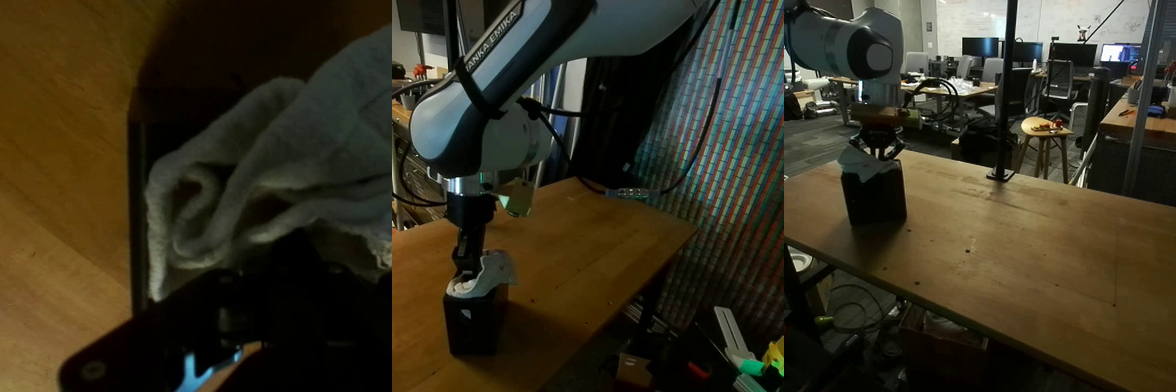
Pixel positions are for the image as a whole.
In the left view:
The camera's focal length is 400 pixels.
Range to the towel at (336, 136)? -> 115 millimetres.
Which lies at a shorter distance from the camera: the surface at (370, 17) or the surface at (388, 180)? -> The surface at (388, 180).
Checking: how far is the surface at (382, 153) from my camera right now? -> 118 millimetres.
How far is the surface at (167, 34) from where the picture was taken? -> 234 millimetres.
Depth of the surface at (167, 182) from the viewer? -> 134 millimetres.
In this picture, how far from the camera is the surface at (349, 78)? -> 118 millimetres.
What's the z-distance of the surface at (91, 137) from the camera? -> 248 millimetres.
